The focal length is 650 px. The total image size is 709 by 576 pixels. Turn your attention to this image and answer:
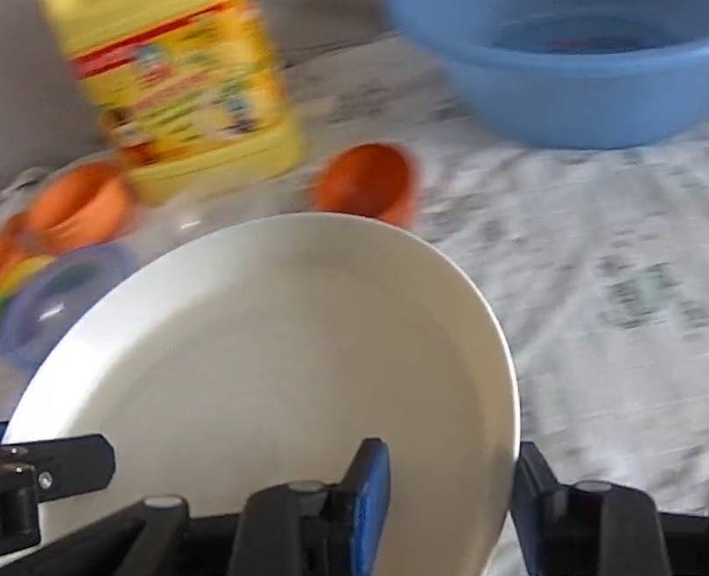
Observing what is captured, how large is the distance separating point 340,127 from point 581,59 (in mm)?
236

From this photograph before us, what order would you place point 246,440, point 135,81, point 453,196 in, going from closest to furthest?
1. point 246,440
2. point 453,196
3. point 135,81

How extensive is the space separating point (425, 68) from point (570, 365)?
12.20 inches

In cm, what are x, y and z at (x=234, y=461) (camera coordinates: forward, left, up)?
(18.1, 3.5, -4.9)

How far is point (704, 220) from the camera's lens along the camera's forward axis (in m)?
0.328

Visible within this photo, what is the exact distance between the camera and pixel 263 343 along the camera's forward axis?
201 millimetres

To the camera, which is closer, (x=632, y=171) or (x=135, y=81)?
(x=632, y=171)

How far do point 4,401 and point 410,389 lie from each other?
37.4cm

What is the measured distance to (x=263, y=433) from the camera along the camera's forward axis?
0.600 ft

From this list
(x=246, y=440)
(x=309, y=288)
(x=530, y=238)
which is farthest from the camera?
(x=530, y=238)

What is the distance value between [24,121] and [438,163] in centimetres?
50.9

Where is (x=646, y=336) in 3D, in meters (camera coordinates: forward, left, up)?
(0.293, -0.140, -0.023)

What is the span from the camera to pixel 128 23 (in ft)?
1.357

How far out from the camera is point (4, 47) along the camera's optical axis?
60.7 cm

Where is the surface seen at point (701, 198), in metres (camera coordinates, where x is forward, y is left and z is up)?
(0.340, -0.200, 0.054)

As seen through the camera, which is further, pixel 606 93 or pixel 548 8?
pixel 548 8

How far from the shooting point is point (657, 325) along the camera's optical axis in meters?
0.294

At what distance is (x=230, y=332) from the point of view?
0.208 meters

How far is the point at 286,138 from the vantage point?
1.601 feet

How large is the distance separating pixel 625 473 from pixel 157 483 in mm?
185

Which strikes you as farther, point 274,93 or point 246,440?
point 274,93

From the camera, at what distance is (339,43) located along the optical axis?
562mm

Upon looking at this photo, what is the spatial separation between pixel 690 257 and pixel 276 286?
0.748ft
